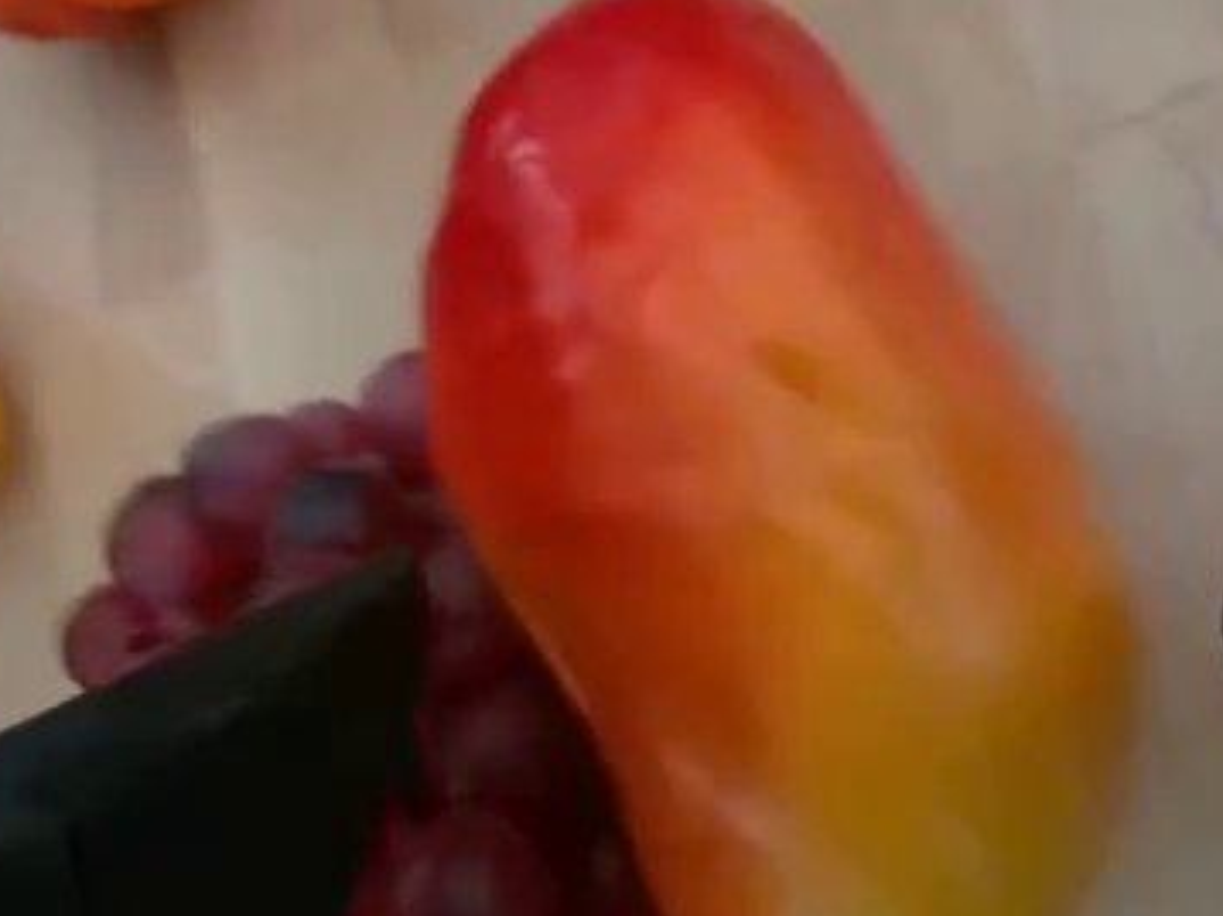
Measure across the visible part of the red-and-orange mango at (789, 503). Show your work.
True span ≈ 5.3 cm
Edge pixels: (534, 633), (1028, 384)
Apparent span = √((1028 - 534)² + (633 - 384)²) = 553 px
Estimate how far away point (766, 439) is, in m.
0.096
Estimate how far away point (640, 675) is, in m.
0.099
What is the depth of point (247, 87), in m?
0.201
